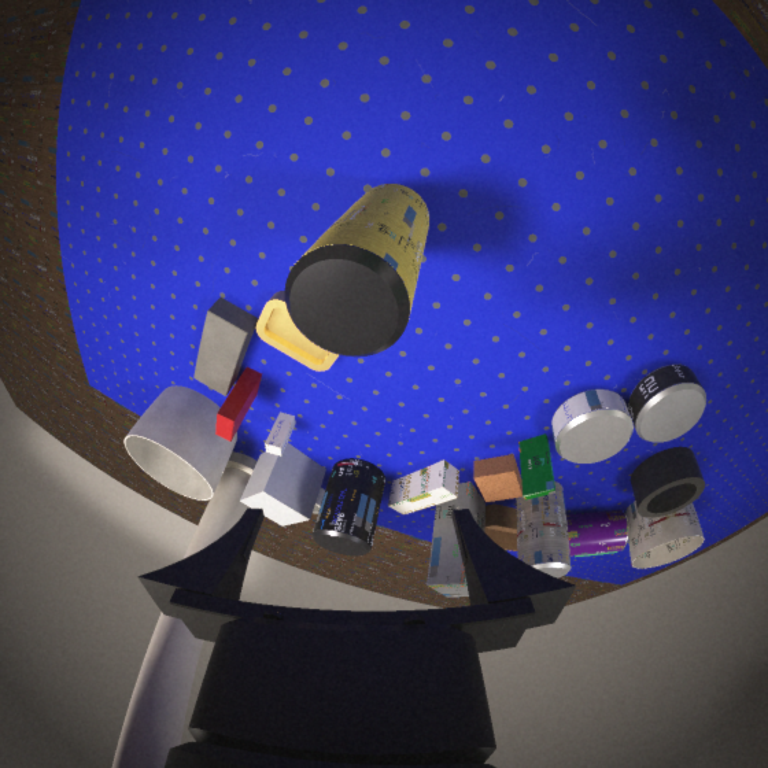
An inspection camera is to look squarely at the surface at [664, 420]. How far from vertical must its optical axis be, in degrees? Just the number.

0

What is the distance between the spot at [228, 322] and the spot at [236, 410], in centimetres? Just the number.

8.8

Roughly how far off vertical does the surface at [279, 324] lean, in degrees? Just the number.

90

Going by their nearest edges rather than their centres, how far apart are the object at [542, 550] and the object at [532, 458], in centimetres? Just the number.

7.5

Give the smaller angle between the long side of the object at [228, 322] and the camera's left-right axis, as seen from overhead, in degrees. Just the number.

59

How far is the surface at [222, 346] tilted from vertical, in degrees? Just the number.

90

